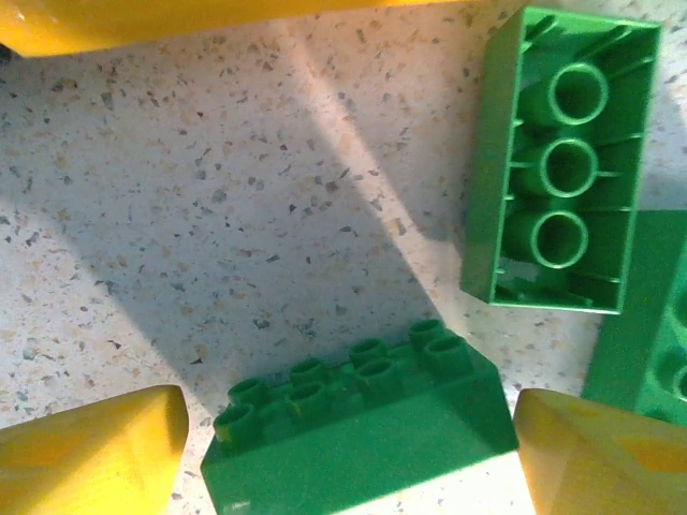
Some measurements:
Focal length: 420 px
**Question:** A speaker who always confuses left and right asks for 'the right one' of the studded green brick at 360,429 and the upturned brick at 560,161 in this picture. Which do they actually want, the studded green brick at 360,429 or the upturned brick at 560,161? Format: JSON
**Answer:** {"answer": "the studded green brick"}

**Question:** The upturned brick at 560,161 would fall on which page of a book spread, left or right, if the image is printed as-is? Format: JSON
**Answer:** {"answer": "right"}

